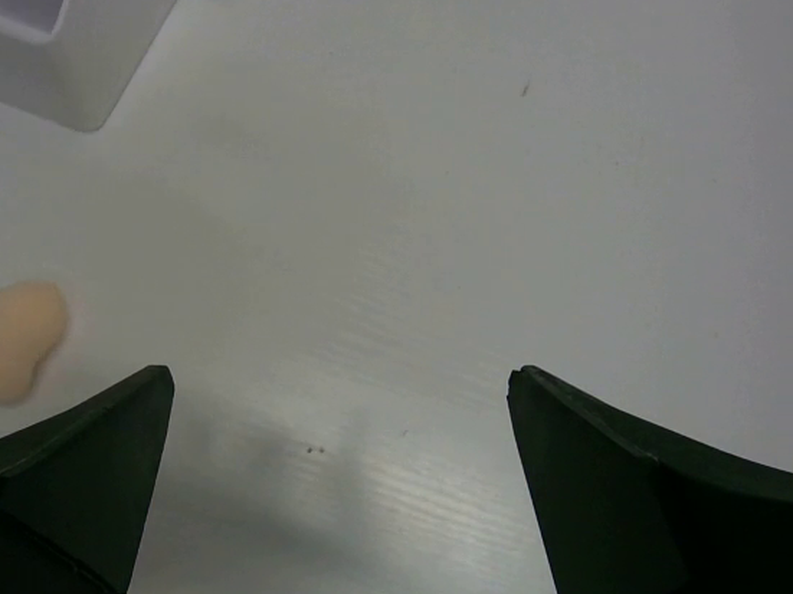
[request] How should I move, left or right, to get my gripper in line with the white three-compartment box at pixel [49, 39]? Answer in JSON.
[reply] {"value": "left"}
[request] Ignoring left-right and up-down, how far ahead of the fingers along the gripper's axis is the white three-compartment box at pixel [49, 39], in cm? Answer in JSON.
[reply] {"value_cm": 15.2}
